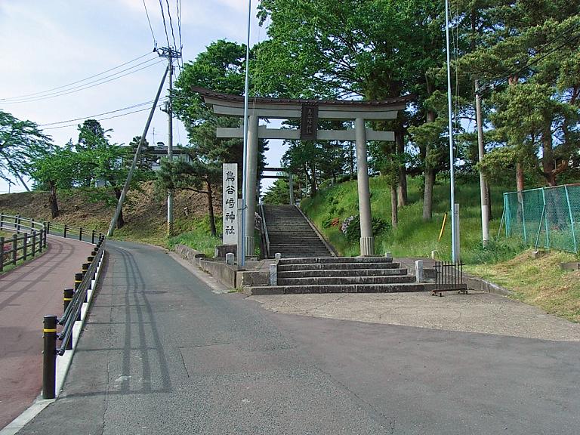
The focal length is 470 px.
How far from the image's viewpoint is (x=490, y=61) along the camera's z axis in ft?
53.6

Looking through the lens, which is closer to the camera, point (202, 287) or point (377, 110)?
point (202, 287)

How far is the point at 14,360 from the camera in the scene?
637 centimetres

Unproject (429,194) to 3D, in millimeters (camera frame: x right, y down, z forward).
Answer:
(6689, -1106, 22703)

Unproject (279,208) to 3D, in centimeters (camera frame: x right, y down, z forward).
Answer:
(-84, -73, 3638)

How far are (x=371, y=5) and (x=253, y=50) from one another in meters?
16.4

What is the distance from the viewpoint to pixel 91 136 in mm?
41438

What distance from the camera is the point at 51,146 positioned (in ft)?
138

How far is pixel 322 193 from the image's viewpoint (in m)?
35.8

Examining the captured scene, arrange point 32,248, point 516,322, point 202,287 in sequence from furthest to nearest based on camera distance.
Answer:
point 32,248, point 202,287, point 516,322

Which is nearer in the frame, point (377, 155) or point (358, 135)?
point (358, 135)

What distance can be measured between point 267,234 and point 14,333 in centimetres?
2139

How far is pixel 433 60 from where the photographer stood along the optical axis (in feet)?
70.3

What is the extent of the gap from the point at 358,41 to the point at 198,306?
16.6m

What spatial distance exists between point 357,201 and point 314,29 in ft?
37.2

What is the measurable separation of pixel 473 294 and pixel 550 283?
5.65 ft

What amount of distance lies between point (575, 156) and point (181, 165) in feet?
66.2

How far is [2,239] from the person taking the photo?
14867 mm

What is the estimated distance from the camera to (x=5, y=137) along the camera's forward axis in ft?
130

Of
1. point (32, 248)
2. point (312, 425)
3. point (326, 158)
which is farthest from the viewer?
point (326, 158)

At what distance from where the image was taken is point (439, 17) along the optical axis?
810 inches

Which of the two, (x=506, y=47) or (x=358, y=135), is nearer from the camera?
(x=506, y=47)

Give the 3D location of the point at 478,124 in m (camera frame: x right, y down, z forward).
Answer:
(7.15, -3.51, 17.95)
